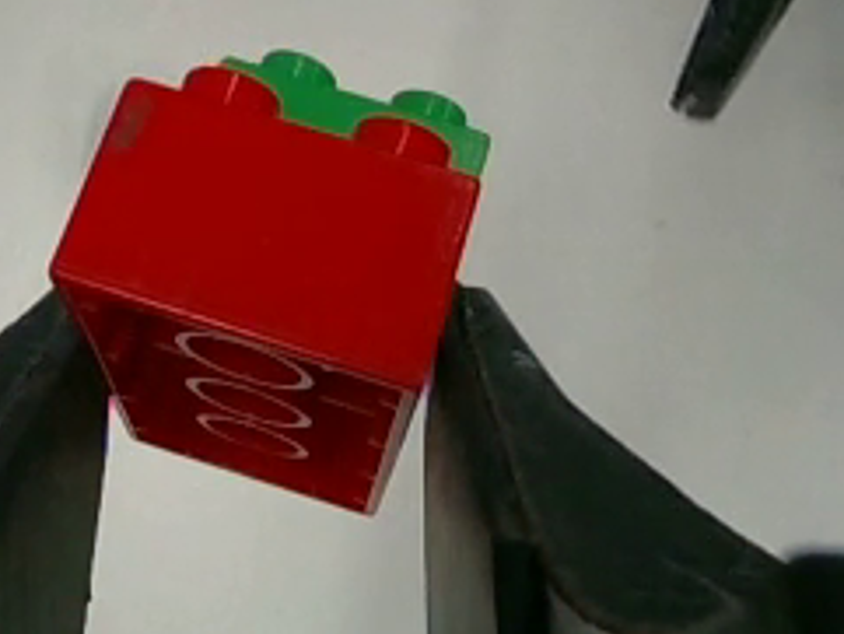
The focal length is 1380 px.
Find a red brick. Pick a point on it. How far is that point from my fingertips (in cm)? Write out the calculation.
Where the fingertips would meet: pixel (247, 325), depth ≈ 14.9 cm
Red brick: pixel (271, 271), depth ≈ 10.8 cm
Forward = object depth - fingertip depth = 10.8 - 14.9 = -4.1 cm
Right of the fingertips ≈ 0.3 cm
Down from the fingertips ≈ -0.9 cm
Distance = sqrt(forward^2 + right^2 + down^2) = sqrt((-4.1)^2 + 0.3^2 + (-0.9)^2) = 4.2 cm
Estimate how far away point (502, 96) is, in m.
0.547
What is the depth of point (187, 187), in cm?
11.0
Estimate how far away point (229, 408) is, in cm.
13.6
